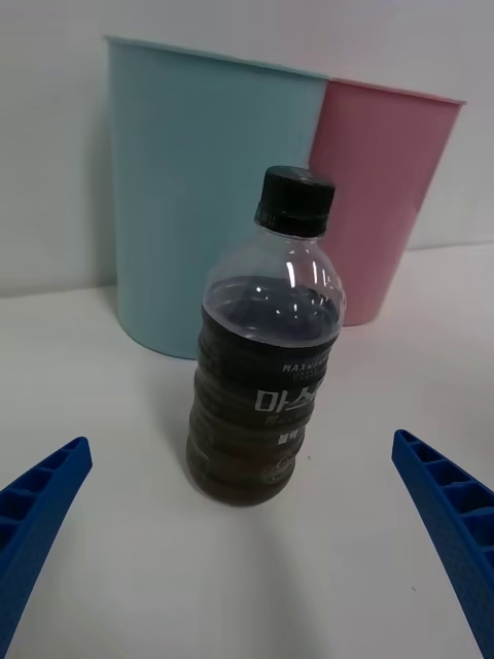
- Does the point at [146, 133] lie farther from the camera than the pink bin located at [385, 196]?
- No.
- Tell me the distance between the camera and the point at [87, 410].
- Around 28.6 cm.
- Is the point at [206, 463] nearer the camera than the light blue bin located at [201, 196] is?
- Yes.
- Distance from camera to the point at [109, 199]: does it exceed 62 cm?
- No.
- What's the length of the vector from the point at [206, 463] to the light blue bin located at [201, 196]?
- Estimated: 17.2 cm.
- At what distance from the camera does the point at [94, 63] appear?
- Roughly 33.0 cm.
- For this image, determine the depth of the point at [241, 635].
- About 17.7 cm from the camera.
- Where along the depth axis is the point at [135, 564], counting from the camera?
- Approximately 19.9 cm.
